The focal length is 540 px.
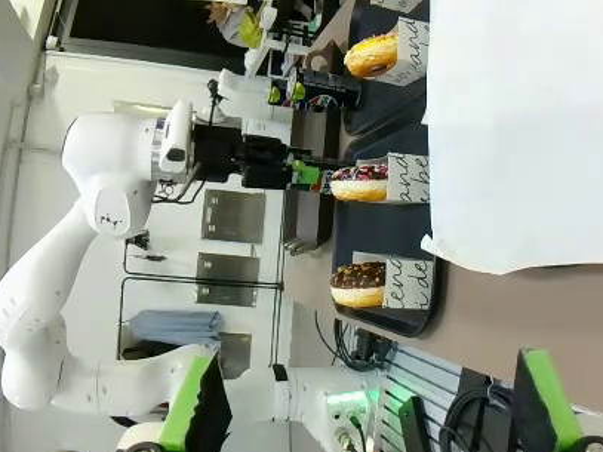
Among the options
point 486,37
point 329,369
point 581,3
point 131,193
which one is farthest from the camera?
point 329,369

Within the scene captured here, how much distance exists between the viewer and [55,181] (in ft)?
12.757

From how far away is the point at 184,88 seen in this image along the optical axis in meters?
4.152

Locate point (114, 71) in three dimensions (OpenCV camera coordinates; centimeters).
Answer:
(-151.6, -121.8, 402.1)

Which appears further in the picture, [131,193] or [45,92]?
[45,92]

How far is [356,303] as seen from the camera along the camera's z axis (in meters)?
0.588

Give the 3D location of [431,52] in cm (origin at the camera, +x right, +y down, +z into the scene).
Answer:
(12.4, -16.7, 48.7)

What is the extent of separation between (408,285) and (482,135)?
197mm

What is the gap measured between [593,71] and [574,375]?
211mm

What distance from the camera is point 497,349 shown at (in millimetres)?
432

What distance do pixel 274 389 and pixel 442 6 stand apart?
84.3cm

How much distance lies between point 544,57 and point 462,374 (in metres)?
0.503

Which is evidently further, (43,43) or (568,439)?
(43,43)

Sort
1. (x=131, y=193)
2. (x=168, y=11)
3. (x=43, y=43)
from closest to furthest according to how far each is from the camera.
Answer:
1. (x=131, y=193)
2. (x=43, y=43)
3. (x=168, y=11)

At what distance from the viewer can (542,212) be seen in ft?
1.200

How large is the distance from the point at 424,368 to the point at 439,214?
0.466 metres

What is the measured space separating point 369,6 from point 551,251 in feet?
2.037

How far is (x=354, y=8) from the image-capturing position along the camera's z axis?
0.900 metres

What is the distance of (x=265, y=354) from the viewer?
4218mm

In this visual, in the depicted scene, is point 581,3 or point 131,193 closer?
point 581,3

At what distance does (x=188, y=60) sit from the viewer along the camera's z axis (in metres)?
4.171

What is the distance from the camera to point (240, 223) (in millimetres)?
4221

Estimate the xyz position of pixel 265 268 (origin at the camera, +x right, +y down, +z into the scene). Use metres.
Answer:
(-0.284, 0.340, 4.246)
